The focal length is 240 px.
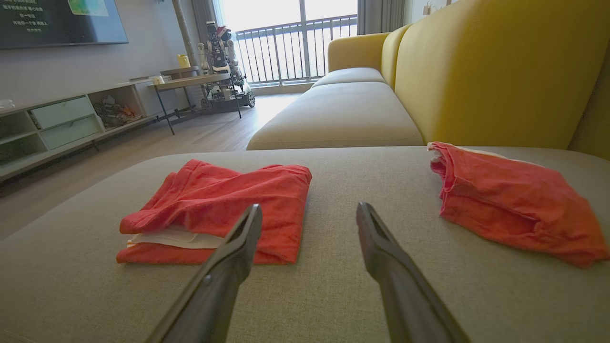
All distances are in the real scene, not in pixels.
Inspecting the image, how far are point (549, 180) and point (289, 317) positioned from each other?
0.29 meters

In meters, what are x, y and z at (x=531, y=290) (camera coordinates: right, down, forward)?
(0.196, 0.087, 0.196)

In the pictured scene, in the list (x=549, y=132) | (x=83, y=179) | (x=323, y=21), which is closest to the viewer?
(x=549, y=132)

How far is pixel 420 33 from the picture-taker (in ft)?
2.92

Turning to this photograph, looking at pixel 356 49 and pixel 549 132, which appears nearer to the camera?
pixel 549 132

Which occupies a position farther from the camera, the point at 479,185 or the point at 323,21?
the point at 323,21

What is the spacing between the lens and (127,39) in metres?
2.50

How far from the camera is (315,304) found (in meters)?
0.21

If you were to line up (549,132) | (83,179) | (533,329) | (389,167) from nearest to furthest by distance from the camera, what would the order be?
(533,329) → (389,167) → (549,132) → (83,179)

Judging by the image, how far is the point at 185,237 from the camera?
0.891ft

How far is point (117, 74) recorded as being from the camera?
2.42 meters

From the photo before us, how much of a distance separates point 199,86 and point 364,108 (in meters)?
3.05

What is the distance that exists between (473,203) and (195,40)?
4236mm

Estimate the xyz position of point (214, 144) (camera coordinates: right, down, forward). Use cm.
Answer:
(-75.1, -38.7, 193.7)

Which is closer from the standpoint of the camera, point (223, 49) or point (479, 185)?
point (479, 185)

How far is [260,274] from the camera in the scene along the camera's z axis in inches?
9.60

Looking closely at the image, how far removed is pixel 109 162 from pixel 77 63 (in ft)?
3.69

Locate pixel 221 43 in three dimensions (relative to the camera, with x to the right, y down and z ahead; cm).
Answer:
(-102.2, -179.2, 281.5)

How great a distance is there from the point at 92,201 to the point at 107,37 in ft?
9.52

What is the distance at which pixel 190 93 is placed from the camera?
10.039 ft

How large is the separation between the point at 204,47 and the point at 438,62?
3.13 m

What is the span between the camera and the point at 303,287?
8.97 inches

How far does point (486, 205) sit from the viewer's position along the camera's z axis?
0.24m
